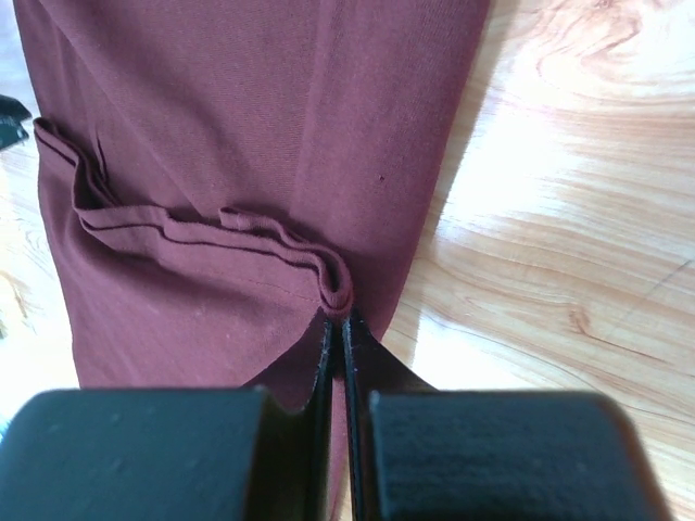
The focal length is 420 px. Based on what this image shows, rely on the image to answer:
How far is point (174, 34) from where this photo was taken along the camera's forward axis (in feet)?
0.564

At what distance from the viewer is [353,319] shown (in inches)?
5.02

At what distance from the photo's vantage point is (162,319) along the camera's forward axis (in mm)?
225

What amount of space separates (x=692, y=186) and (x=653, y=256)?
0.019 metres

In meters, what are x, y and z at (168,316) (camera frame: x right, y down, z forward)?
(-0.090, 0.030, 0.218)

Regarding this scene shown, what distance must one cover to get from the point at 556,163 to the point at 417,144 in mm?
39

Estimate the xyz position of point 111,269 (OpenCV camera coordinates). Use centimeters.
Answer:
(-13.2, 0.6, 23.8)

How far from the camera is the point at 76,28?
19.6 cm

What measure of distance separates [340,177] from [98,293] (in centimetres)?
20.6

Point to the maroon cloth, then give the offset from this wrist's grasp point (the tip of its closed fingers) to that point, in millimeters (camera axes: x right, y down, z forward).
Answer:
[240, 130], offset (-40, -72, 20)

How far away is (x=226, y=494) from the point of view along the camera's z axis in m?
0.029

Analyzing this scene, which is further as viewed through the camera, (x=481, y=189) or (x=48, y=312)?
(x=48, y=312)

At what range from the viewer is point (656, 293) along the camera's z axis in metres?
0.106

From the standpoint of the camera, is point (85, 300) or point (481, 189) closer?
point (481, 189)

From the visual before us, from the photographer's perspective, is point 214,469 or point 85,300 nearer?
point 214,469

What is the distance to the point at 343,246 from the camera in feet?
0.495

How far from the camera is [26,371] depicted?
50.2cm

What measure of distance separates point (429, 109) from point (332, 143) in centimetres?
3.7
